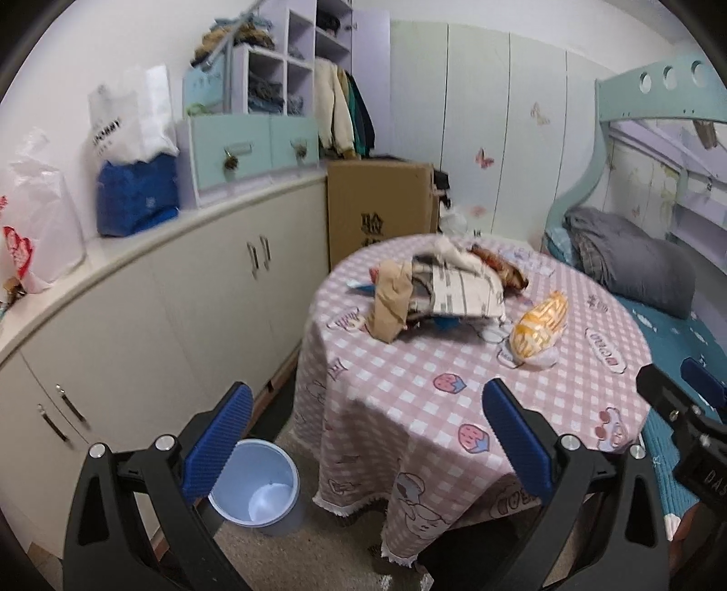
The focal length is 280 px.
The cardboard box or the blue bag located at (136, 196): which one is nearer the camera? The blue bag.
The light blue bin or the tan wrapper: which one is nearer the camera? The tan wrapper.
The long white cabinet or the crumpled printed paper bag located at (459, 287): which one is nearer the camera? The crumpled printed paper bag.
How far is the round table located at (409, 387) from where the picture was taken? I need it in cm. 25.3 cm.
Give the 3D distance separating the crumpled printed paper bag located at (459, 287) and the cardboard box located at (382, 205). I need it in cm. 92.1 cm.
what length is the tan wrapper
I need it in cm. 9.8 cm.
